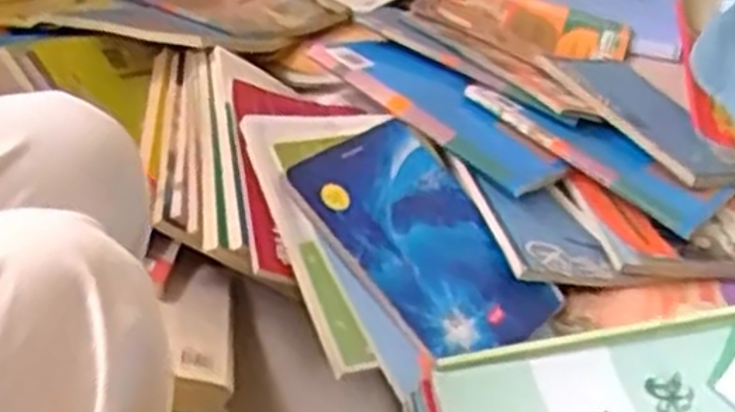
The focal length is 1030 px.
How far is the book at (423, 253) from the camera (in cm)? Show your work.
Opposite edges: (337, 143), (515, 343)
Actual size ≈ 22.5 cm
Apparent size = √((515 − 337)² + (343 − 143)²) = 268 px
Distance from the camera = focal length × actual size / apparent size = 1030 × 22.5 / 268 = 86.5 cm
